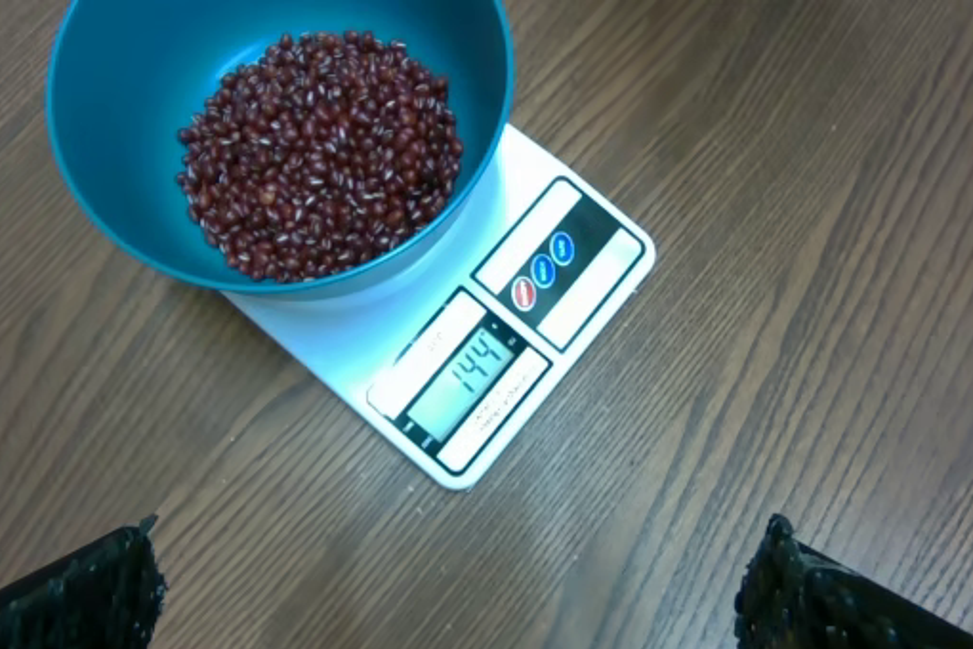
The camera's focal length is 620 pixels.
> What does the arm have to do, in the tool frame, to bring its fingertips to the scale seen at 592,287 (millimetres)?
61 right, 31 down and 202 forward
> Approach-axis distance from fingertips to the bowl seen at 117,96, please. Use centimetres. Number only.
19.5
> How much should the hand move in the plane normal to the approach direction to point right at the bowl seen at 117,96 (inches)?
5.5 left and 2.1 up
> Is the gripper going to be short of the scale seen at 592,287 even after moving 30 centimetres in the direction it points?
no
